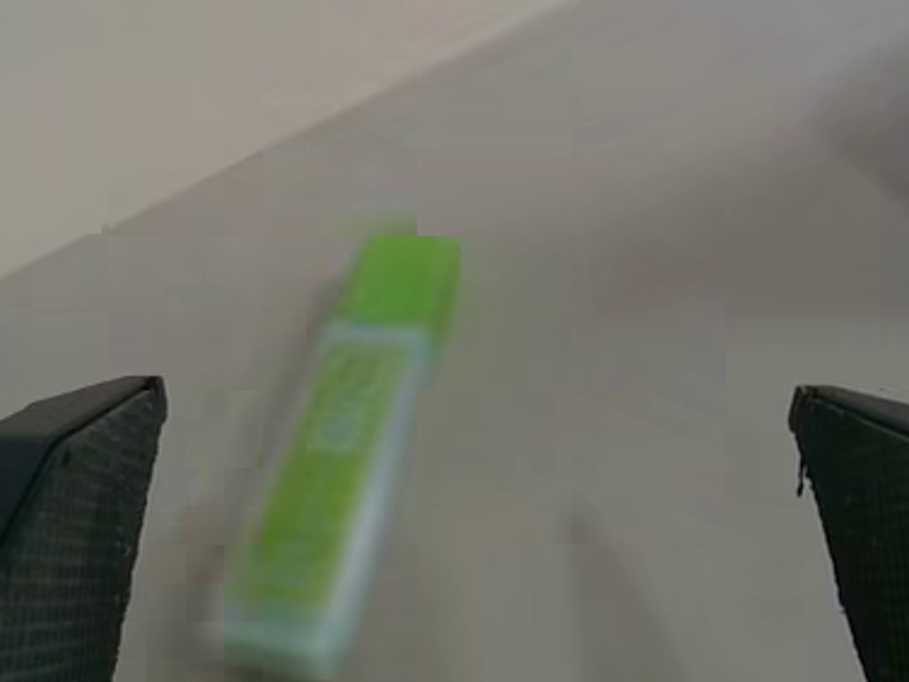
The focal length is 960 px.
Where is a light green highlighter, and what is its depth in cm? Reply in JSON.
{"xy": [290, 603], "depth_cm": 15.5}
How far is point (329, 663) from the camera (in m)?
0.150
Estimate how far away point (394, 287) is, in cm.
20.9
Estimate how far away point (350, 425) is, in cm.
18.0
